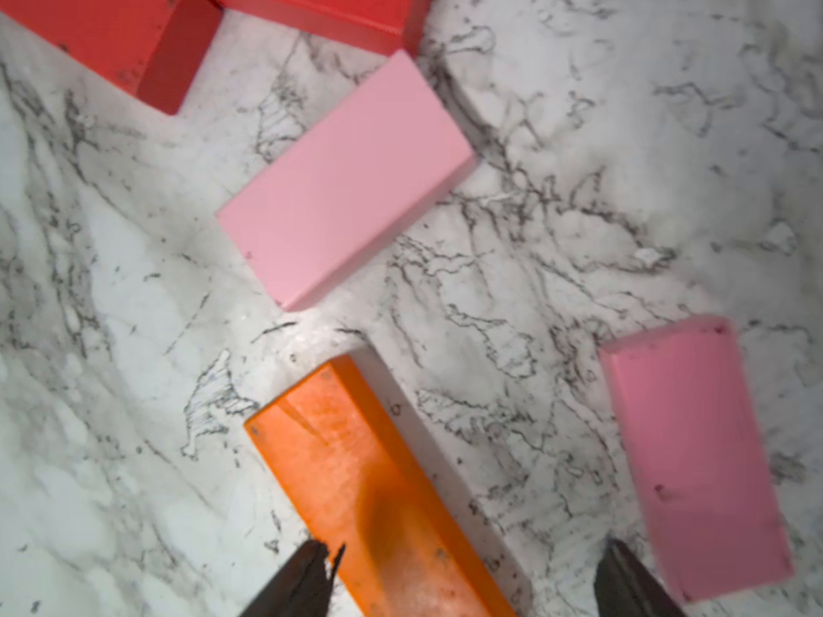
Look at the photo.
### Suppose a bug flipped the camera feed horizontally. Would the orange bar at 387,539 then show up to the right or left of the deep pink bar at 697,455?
right

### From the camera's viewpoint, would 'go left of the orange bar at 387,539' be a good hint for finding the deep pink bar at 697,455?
no

